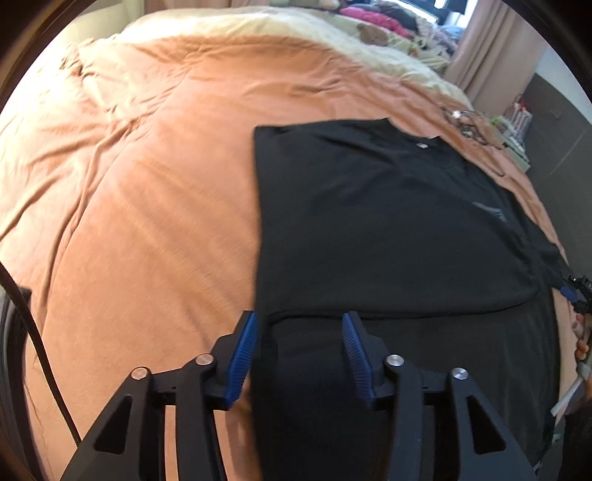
how far away is the spot at pixel (337, 71) from the spot at pixel (160, 388)
Answer in cm. Leave out the unit. 66.7
If I'm looking through this camera, how far away is the spot at pixel (292, 209) (cm)? Leave out the unit. 21.2
Length of the straight line joining the spot at pixel (409, 103) and the spot at pixel (414, 121) (cm)? Leave out the unit. 10.3
Is the spot at pixel (253, 120) less than 13 cm out from the lens? True or false? False
Between the spot at pixel (419, 262) and the spot at pixel (337, 71), what's closest to the camera? spot at pixel (419, 262)
